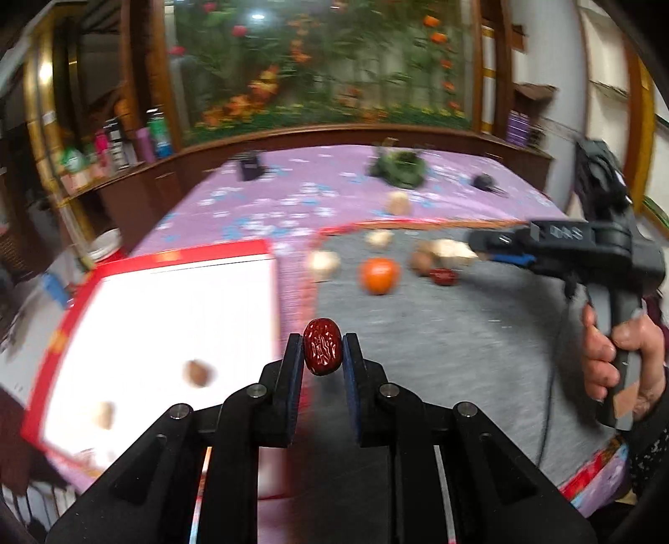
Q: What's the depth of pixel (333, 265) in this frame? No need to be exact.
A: Roughly 26 centimetres
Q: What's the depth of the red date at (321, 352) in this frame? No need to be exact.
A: Roughly 11 centimetres
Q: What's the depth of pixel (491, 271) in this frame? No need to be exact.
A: Roughly 26 centimetres
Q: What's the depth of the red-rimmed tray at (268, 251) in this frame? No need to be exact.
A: Roughly 30 centimetres
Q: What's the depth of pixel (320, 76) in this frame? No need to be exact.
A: Roughly 109 centimetres
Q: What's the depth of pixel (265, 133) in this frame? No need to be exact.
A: Roughly 120 centimetres
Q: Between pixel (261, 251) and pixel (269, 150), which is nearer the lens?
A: Pixel (261, 251)
